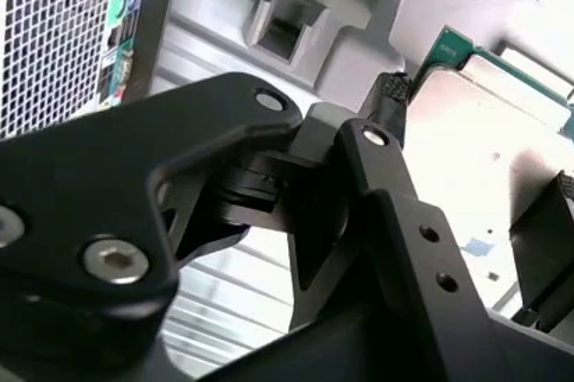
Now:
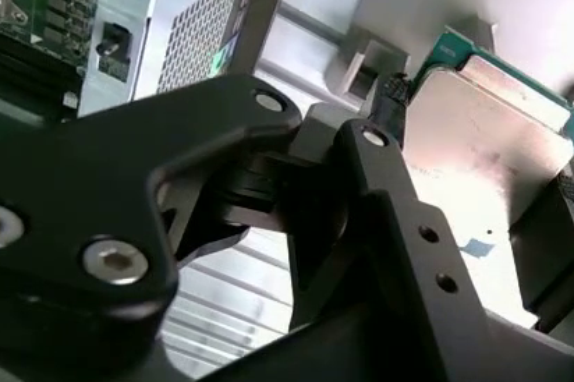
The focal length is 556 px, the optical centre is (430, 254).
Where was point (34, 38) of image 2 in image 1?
out of view
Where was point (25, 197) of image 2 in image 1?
on the gripper
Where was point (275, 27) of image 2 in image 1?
out of view
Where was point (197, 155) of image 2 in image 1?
on the gripper
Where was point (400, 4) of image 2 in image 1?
out of view
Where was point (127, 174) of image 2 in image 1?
on the gripper
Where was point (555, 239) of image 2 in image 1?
on the gripper
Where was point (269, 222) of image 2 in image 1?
on the gripper
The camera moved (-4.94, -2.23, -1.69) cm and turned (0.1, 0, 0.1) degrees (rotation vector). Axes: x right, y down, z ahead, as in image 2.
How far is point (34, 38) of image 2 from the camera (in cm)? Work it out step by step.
Same point in image 1: out of view, so can't triangulate
Depth by eye ≈ 33.3 cm
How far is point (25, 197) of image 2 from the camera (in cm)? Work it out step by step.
Same point in image 1: it moves with the camera, so can't triangulate
Depth by eye ≈ 6.4 cm
